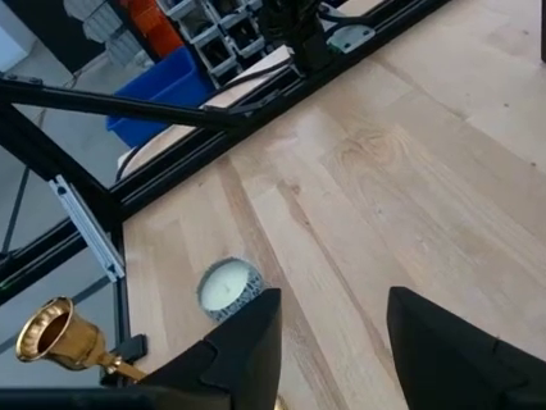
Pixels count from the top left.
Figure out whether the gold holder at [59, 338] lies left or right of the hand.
The gold holder at [59, 338] is positioned to the gripper's left.
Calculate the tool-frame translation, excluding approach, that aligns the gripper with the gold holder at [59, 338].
The in-plane displacement from the gripper axis to the gold holder at [59, 338] amounts to 4.7in left and 2.2in down.
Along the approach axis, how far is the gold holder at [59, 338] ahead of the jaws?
In the gripper's forward direction, the gap from the tips to the gold holder at [59, 338] measures 2.5in.
